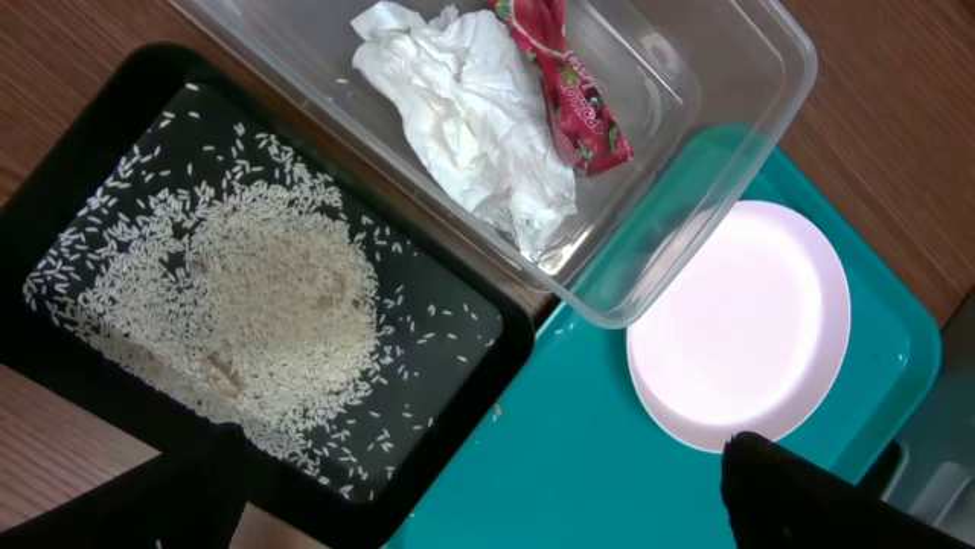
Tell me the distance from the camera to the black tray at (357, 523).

approximately 33.0 cm

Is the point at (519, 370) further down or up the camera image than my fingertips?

up

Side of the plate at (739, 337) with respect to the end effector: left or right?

right

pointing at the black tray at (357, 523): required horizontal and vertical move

8.8 cm to the left, then 22.2 cm down

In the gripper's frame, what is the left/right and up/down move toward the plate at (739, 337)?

19.2 cm to the right, then 13.7 cm down

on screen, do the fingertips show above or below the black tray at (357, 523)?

above

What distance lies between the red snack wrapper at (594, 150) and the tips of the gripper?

approximately 22.9 cm

